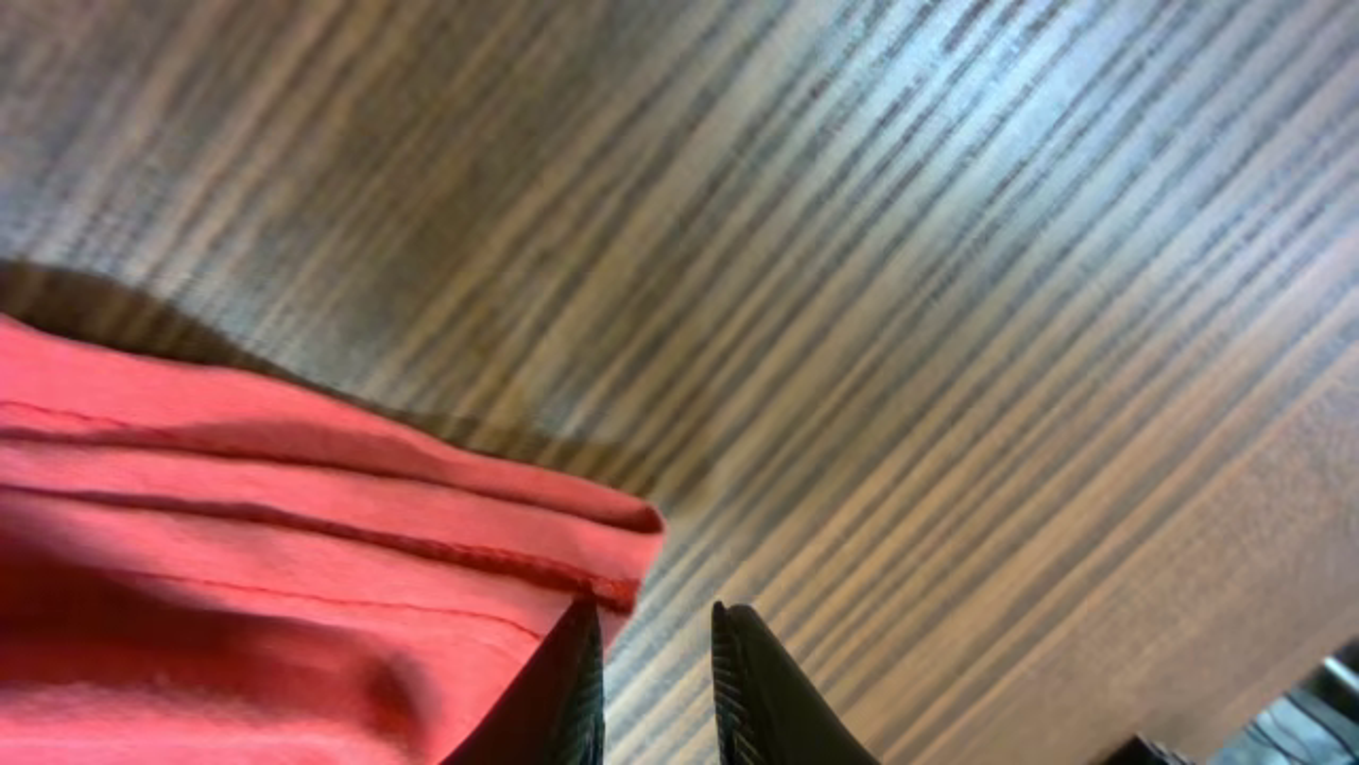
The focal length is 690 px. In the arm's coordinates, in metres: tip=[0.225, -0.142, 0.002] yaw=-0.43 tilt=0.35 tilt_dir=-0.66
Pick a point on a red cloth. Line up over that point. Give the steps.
Red cloth: pixel (294, 576)
Spot straight below the gripper: (646, 573)
Gap right in the picture ~ -0.046 m
Gap up in the picture ~ 0.012 m
Picture right, in the arm's axes = (cos(yaw), sin(yaw)) = (cos(-0.43), sin(-0.43)) = (0.909, -0.417)
Picture up, in the arm's axes = (-sin(yaw), cos(yaw)) = (0.417, 0.909)
Move = gap right * picture right + gap up * picture up = -0.046 * (0.909, -0.417) + 0.012 * (0.417, 0.909) = (-0.037, 0.030) m
Goal = tip + move = (0.225, -0.142) + (-0.037, 0.030) = (0.188, -0.112) m
Distance to move = sqrt((-0.037)**2 + 0.030**2) = 0.048 m
Lined up already (within 0.02 m)? 0.048 >= 0.02, so no
